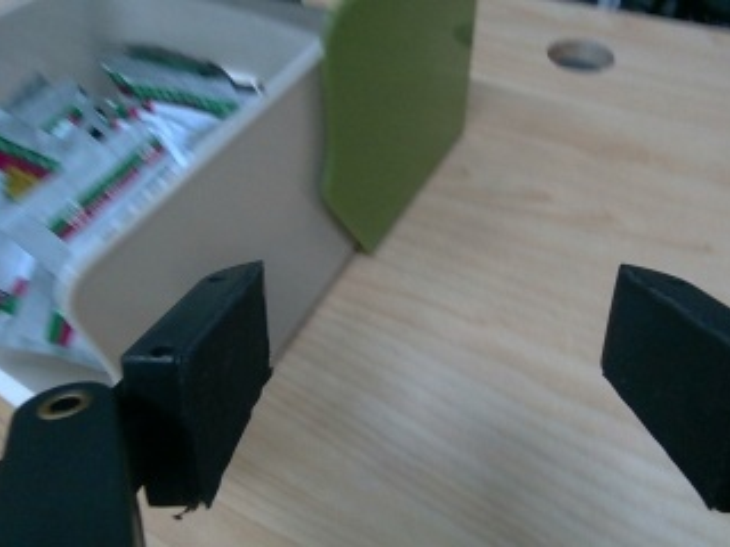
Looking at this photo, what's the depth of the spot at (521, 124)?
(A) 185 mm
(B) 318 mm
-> B
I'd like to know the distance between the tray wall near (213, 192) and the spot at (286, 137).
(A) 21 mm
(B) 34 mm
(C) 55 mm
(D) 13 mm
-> B
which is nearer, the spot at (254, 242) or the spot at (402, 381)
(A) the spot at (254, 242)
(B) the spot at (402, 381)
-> A
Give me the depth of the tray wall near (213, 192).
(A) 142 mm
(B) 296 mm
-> A
